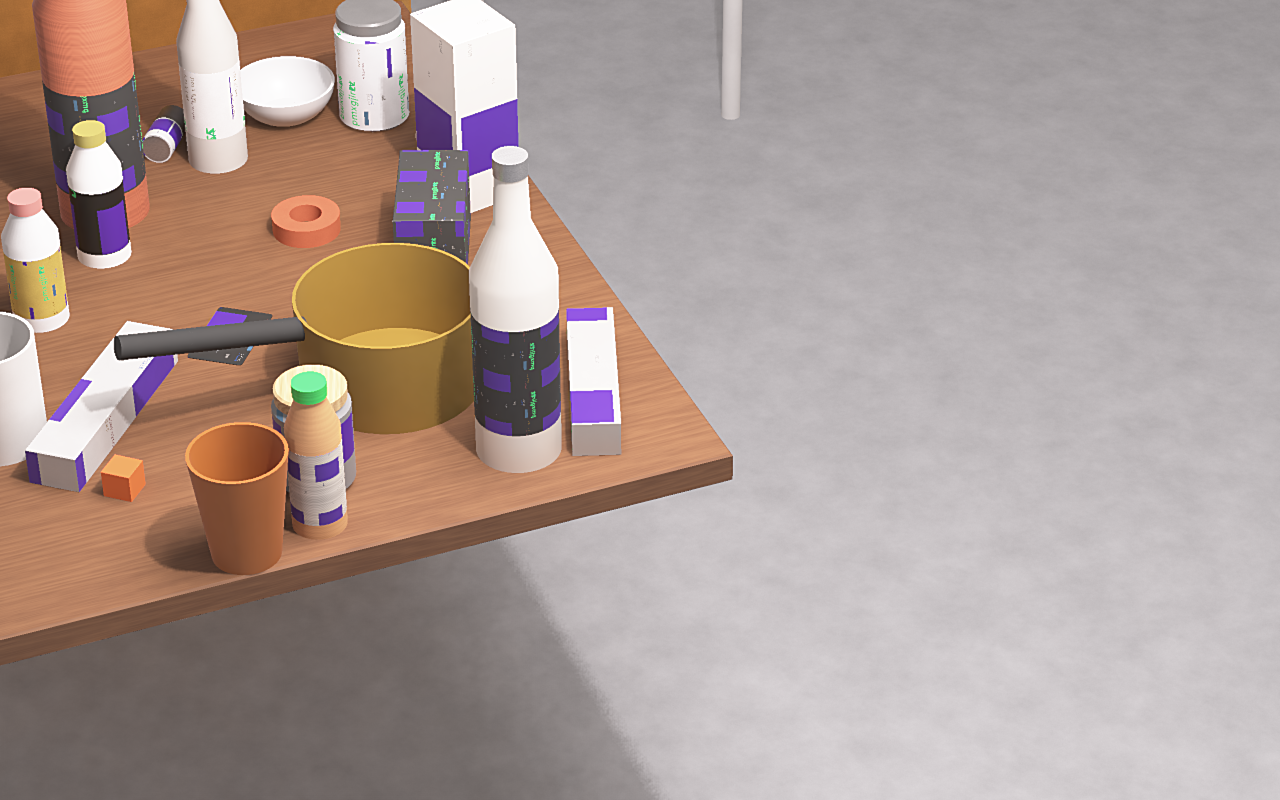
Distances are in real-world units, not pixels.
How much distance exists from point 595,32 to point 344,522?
2.202m

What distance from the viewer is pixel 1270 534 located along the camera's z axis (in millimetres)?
3592

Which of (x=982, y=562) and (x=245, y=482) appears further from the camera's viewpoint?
(x=982, y=562)

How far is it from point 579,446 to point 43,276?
21.16 inches

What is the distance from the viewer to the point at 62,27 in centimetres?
277.2

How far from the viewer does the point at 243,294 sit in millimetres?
2818

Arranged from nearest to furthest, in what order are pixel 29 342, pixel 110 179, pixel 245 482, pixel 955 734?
pixel 245 482, pixel 29 342, pixel 110 179, pixel 955 734

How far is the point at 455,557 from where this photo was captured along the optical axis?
3557mm

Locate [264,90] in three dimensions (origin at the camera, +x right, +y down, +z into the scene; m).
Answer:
(-0.394, -0.325, 3.106)

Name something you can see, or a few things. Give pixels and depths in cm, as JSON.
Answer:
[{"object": "bowl", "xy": [286, 89], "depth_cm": 311.3}, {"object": "bottle", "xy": [315, 460], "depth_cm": 246.6}]

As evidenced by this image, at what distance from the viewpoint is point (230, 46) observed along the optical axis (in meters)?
2.927

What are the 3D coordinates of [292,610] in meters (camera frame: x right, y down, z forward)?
(-0.409, 0.247, 3.477)

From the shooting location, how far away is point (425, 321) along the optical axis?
108.49 inches

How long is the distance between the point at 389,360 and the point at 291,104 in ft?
1.970

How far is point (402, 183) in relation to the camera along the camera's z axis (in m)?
2.830

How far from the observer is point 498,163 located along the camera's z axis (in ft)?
7.990

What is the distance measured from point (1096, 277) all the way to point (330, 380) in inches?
69.64

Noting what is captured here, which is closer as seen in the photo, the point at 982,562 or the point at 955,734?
the point at 955,734
